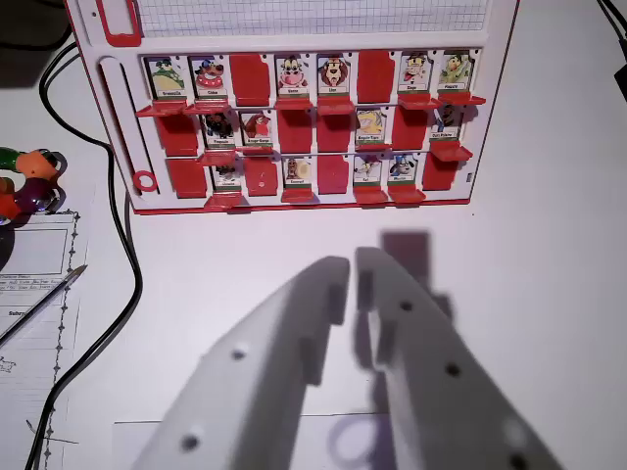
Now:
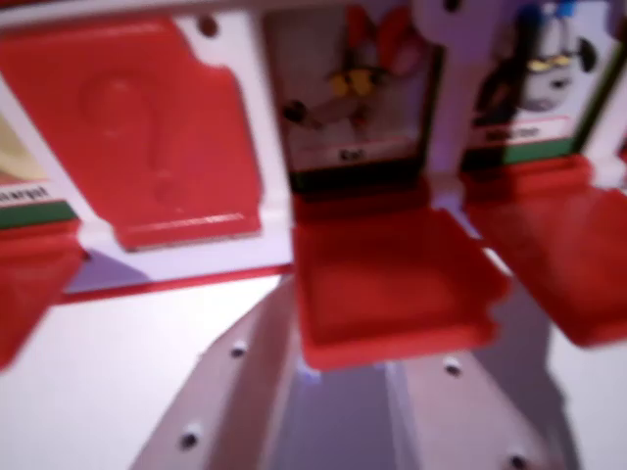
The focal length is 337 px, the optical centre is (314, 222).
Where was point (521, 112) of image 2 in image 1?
[400, 173]
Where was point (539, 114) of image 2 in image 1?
[404, 174]
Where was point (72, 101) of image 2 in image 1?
[325, 164]
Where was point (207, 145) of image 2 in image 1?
[341, 173]
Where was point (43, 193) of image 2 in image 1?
[304, 181]
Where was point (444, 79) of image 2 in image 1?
[383, 166]
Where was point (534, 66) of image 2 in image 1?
[401, 165]
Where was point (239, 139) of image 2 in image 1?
[347, 173]
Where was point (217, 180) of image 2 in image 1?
[341, 180]
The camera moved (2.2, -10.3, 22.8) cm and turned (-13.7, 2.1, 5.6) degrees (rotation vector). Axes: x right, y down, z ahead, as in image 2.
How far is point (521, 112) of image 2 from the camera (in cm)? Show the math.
Same point in image 1: (400, 173)
Lens distortion: small
Corrected for the turn = (400, 173) rotated by (13.7, -2.1, -5.6) degrees = (383, 79)
Shift in x = 383 - 521 = -138 px
Pixels from centre = 383 - 314 = 69 px
Depth = (focal length * move right - pixels from centre * move ahead) / shift = (337 * 2.2 - 69 * 22.8) / (-138) = (741.4 - 1573.2) / (-138) = -831.8 / (-138) = 6.0 cm
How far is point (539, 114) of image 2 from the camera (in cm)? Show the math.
Same point in image 1: (404, 174)
Lens distortion: small
Corrected for the turn = (404, 174) rotated by (13.7, -2.1, -5.6) degrees = (387, 79)
Shift in x = 387 - 539 = -152 px
Pixels from centre = 387 - 314 = 73 px
Depth = (focal length * move right - pixels from centre * move ahead) / shift = (337 * 2.2 - 73 * 22.8) / (-152) = (741.4 - 1664.4) / (-152) = -923 / (-152) = 6.1 cm
